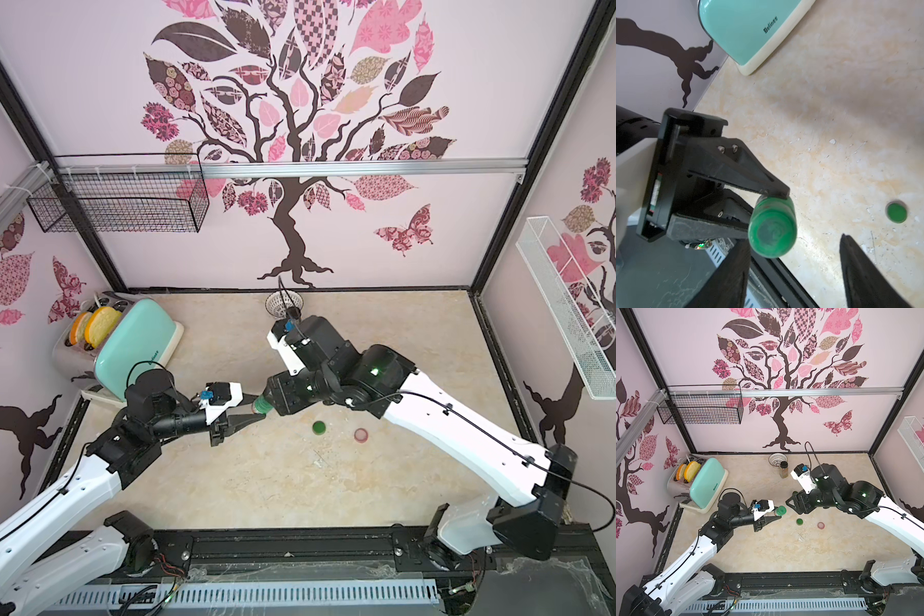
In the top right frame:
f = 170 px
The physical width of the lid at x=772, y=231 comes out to 3.3 cm.
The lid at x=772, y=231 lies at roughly 11.7 cm from the camera.
